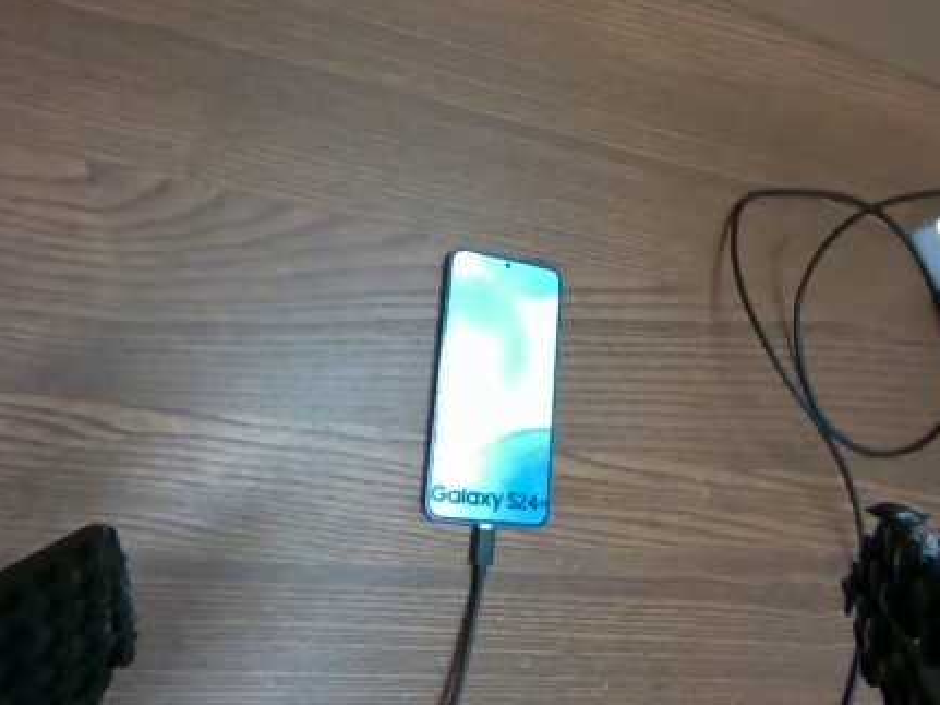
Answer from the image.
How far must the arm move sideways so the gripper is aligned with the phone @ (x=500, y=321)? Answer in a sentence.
The left/right displacement of the phone @ (x=500, y=321) relative to the tool tip is 1.8 cm to the right.
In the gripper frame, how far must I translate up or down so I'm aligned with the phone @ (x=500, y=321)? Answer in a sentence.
The up/down offset of the phone @ (x=500, y=321) from the tool axis, in the tool frame, is 12.1 cm down.
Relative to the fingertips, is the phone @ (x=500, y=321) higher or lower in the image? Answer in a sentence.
In the image, the phone @ (x=500, y=321) appears higher than the fingertips.
